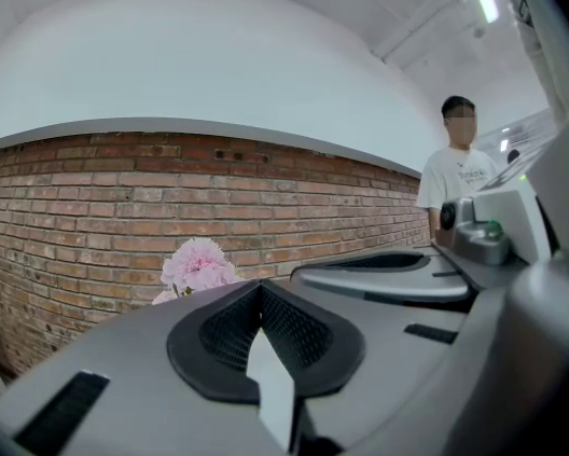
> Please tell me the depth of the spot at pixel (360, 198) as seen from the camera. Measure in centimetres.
90.4 centimetres from the camera.
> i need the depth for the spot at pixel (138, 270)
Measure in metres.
Looks like 0.428 metres.
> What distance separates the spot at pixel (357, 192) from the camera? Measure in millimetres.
Maybe 894 millimetres.
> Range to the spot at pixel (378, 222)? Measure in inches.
38.5 inches or so.
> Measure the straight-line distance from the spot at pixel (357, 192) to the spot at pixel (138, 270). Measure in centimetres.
Approximately 108.5 centimetres.
